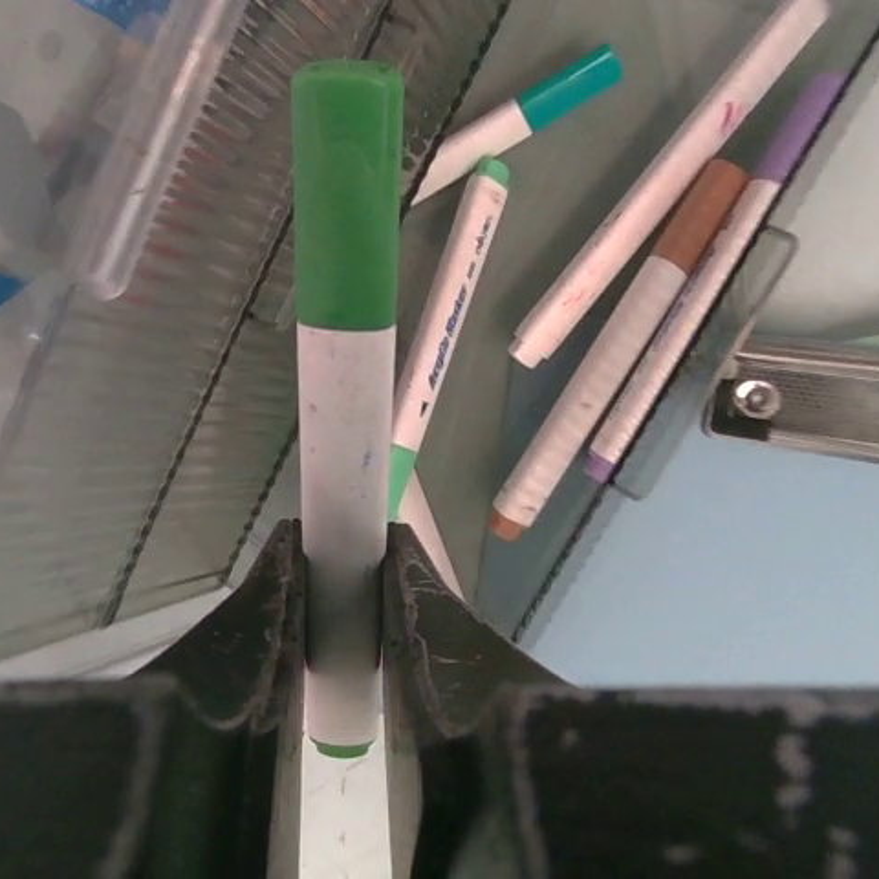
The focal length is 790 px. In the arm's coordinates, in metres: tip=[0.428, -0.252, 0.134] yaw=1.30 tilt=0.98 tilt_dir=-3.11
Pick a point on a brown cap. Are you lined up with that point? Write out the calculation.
Brown cap: at (713, 193)
Where the gripper would land if lowered vertically: (491, 509)
Error right in the image ≈ 0.064 m
Error up in the image ≈ 0.087 m
Image right, in the arm's axes = (cos(yaw), sin(yaw)) = (cos(1.30), sin(1.30)) = (0.267, 0.964)
Image up, in the arm's axes = (-sin(yaw), cos(yaw)) = (-0.964, 0.267)
Move = error right * image right + error up * image up = 0.064 * (0.267, 0.964) + 0.087 * (-0.964, 0.267) = (-0.067, 0.085) m
New position = tip + move = (0.428, -0.252) + (-0.067, 0.085) = (0.361, -0.167) m
Length of the move = sqrt((-0.067)^2 + 0.085^2) = 0.108 m
Lined up (within 0.02 m)? 0.108 >= 0.02, so no
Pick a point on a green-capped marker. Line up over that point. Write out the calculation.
Green-capped marker: at (347, 92)
Where the gripper would land if lowered vertically: (491, 509)
Error right in the image ≈ 0.024 m (as if seen from straight overhead; perspective puts the point's pixel left of the landing spot)
Error up in the image ≈ 0.056 m
Image right, in the arm's axes = (cos(yaw), sin(yaw)) = (cos(1.30), sin(1.30)) = (0.267, 0.964)
Image up, in the arm's axes = (-sin(yaw), cos(yaw)) = (-0.964, 0.267)
Move = error right * image right + error up * image up = 0.024 * (0.267, 0.964) + 0.056 * (-0.964, 0.267) = (-0.048, 0.038) m
New position = tip + move = (0.428, -0.252) + (-0.048, 0.038) = (0.380, -0.214) m
Length of the move = sqrt((-0.048)^2 + 0.038^2) = 0.061 m
Lined up already (within 0.02 m)? 0.061 >= 0.02, so no
